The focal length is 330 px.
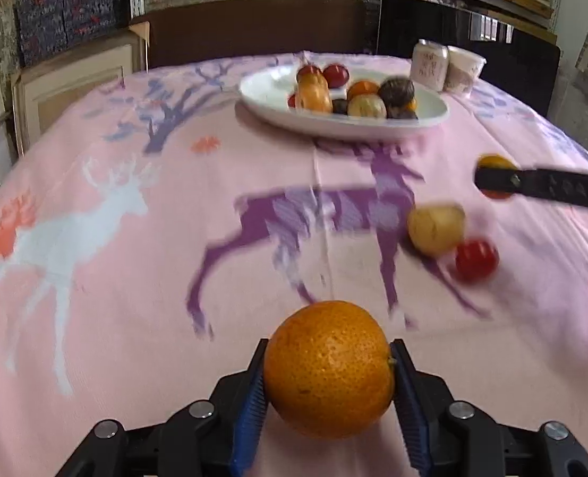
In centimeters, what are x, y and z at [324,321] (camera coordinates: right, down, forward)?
(1.0, 2.6, 10.2)

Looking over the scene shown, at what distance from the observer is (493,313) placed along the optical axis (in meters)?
0.17

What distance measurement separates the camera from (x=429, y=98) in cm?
38.8

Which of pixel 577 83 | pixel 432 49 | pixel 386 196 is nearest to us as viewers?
pixel 386 196

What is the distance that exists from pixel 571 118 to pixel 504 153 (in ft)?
4.84

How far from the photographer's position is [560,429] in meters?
0.05

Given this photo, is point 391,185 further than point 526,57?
No

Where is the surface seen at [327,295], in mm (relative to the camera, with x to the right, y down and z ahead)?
(19, 32, 182)

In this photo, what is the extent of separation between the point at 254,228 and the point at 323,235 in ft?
0.16

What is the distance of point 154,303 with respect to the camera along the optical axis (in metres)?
0.17

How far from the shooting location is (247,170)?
28.1 centimetres

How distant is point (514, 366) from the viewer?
0.457ft

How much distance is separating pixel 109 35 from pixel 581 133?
7.044ft

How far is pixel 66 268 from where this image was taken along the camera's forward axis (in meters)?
0.19

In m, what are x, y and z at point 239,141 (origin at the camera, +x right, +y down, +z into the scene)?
(-0.057, -0.100, 0.322)

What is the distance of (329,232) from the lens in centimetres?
22.3

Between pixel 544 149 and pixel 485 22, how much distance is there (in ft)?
3.62

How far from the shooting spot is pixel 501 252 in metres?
0.21

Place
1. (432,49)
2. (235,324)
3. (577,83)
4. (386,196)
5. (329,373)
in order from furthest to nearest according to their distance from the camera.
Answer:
1. (577,83)
2. (432,49)
3. (386,196)
4. (235,324)
5. (329,373)

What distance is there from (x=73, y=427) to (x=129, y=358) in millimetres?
51

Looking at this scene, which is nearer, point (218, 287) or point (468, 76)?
point (218, 287)

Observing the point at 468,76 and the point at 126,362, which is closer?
the point at 126,362

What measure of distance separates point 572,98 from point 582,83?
0.12 meters
